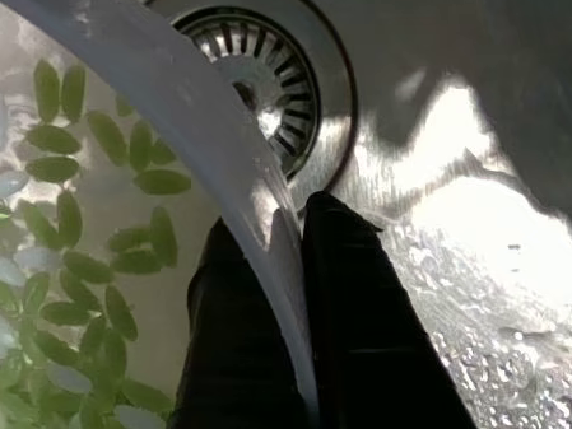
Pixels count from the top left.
**Question:** How far from the camera would you say the point at (568, 269) is? Round it. Answer in a sentence.
**Answer:** I'd estimate 32 cm.

**Question:** Say whether the point at (498, 294) is located less than 80 cm from the camera that shot this. (Y/N)
**Answer:** Y

**Question:** How far is the point at (396, 223) from me, looking through this camera? Round it. Answer in a sentence.
**Answer:** It's 34 cm away.

**Question:** Find the distance between the point at (498, 294) and the point at (470, 183). Round it. Tell me briefly.
**Answer:** About 5 cm, straight-line.

**Question:** Is the camera more than 40 cm away from the point at (496, 365)? (Y/N)
**Answer:** N

**Question:** Not the pixel distance, the real one: how far is the point at (496, 365) from the point at (396, 223)? Round it. Answer in a sentence.
**Answer:** That's roughly 7 cm.

**Question:** distance from camera to the point at (529, 130)? Round it. Answer in a sentence.
**Answer:** Its depth is about 31 cm.

